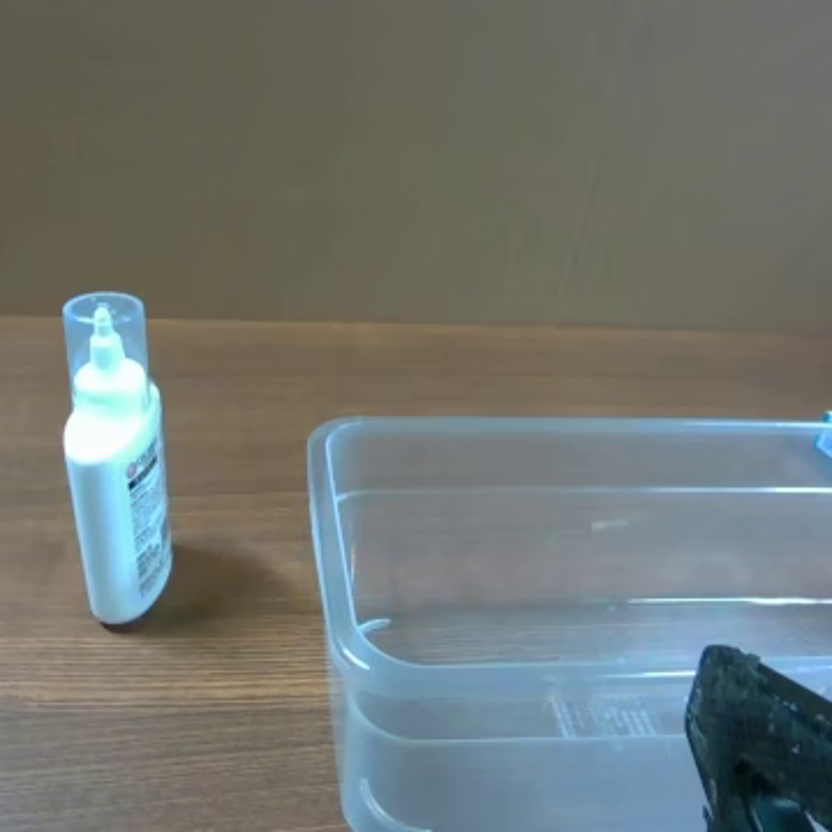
Question: Which lies nearer to the arm's fingertips, the small white bottle or the container at pixel (555, 551)?
Answer: It's the small white bottle that's closer.

